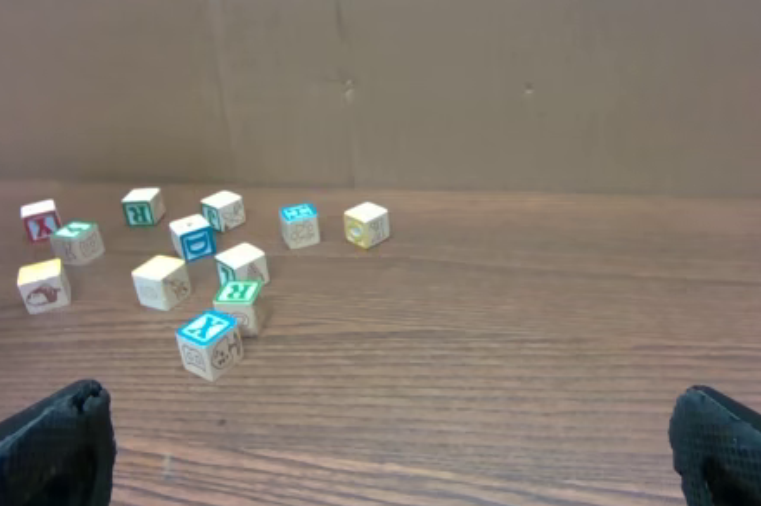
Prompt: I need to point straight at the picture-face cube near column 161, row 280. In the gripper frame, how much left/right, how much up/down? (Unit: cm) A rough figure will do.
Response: 19 left and 16 down

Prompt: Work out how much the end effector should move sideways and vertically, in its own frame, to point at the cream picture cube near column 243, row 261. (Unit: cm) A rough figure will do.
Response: 13 left and 16 down

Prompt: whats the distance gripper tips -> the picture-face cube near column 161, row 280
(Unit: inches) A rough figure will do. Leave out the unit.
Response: 15

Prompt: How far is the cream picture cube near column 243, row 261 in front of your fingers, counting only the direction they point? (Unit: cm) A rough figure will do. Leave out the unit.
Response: 32

